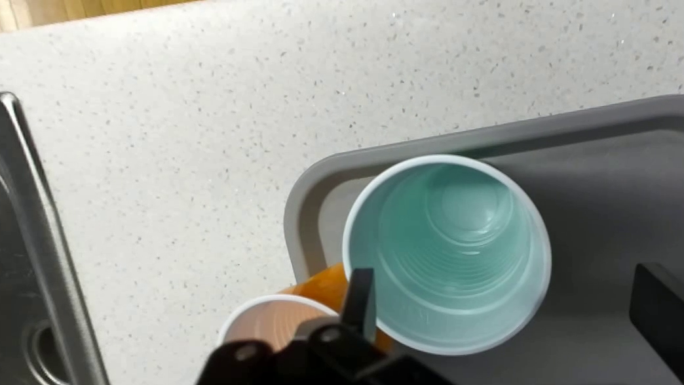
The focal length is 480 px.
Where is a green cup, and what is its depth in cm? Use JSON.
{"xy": [445, 230], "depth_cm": 32.8}
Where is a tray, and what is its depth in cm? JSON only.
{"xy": [643, 176], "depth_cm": 29.4}
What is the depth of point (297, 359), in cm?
11.5
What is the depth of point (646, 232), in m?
0.303
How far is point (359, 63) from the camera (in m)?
0.315
